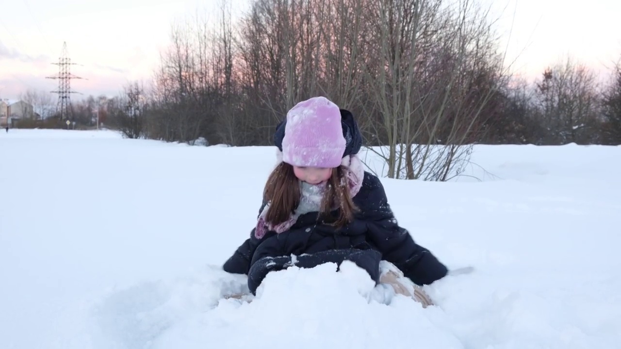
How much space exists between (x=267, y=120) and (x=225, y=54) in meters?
5.23

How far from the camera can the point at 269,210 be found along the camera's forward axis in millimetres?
1909

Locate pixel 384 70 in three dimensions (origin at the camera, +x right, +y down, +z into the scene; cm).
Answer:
(103, -145, 636)

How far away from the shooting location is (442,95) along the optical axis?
22.6 ft

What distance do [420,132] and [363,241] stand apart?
5303mm

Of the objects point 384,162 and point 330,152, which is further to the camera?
point 384,162

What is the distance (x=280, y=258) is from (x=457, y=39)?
5618 millimetres

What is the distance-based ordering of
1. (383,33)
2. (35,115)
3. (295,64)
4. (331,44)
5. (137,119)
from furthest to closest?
(35,115), (137,119), (295,64), (331,44), (383,33)

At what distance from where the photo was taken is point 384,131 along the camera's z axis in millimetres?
7816

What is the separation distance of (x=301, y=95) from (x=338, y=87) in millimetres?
1664

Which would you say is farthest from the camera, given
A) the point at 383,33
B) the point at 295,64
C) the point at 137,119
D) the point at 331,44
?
the point at 137,119

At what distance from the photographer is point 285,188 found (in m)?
1.84

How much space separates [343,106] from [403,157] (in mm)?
1237

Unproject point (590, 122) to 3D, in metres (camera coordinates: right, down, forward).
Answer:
(14.98, -2.76, 24.50)

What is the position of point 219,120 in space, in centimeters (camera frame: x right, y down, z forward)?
(-406, -239, 2044)

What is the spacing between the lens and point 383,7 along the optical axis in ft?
20.1

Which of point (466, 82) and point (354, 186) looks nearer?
point (354, 186)

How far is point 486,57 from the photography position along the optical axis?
691 centimetres

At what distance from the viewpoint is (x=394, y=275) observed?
1.78 meters

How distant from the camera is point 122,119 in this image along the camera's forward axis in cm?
2819

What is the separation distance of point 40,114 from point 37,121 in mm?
16942

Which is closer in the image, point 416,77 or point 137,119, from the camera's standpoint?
point 416,77

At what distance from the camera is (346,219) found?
6.07 feet
